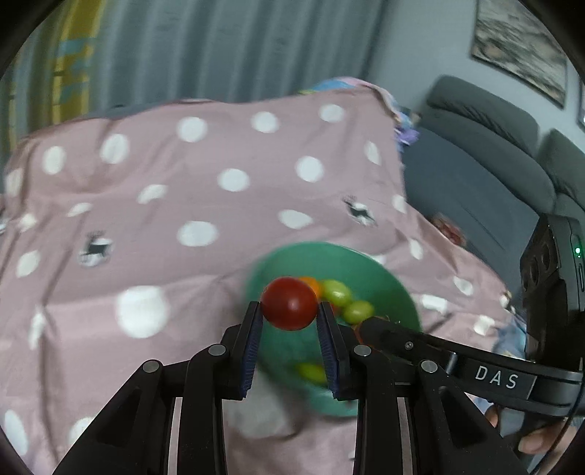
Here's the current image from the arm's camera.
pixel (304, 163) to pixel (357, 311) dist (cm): 41.9
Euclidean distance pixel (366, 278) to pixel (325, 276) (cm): 5.9
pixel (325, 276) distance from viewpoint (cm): 31.9
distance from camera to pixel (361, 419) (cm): 4.8
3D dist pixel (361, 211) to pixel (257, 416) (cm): 51.7
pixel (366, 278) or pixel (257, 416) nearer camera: pixel (257, 416)
